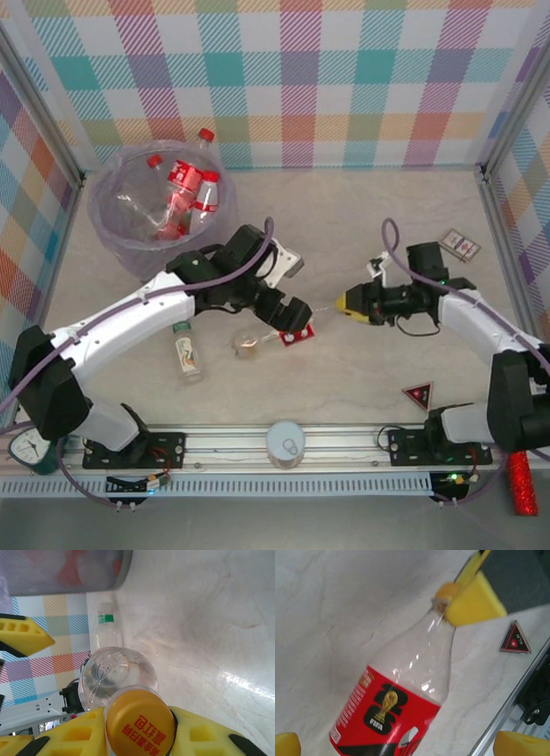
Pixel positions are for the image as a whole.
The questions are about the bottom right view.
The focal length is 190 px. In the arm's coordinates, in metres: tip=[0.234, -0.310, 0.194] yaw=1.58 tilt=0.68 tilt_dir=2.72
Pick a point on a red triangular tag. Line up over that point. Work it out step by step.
Red triangular tag: pixel (515, 638)
Spot straight below the gripper: (377, 730)
Offset right in the image ≈ 0.282 m
Offset up in the image ≈ 0.127 m
Image right, in the arm's axes = (cos(yaw), sin(yaw)) = (cos(1.58), sin(1.58)) = (-0.009, 1.000)
Image up, in the arm's axes = (-sin(yaw), cos(yaw)) = (-1.000, -0.009)
Move = offset right * image right + offset up * image up = 0.282 * (-0.009, 1.000) + 0.127 * (-1.000, -0.009) = (-0.130, 0.281) m
Goal = tip + move = (0.234, -0.310) + (-0.130, 0.281) = (0.104, -0.029) m
Length of the move = sqrt((-0.130)^2 + 0.281^2) = 0.310 m
Lined up before moving (within 0.02 m)? 0.310 >= 0.02, so no
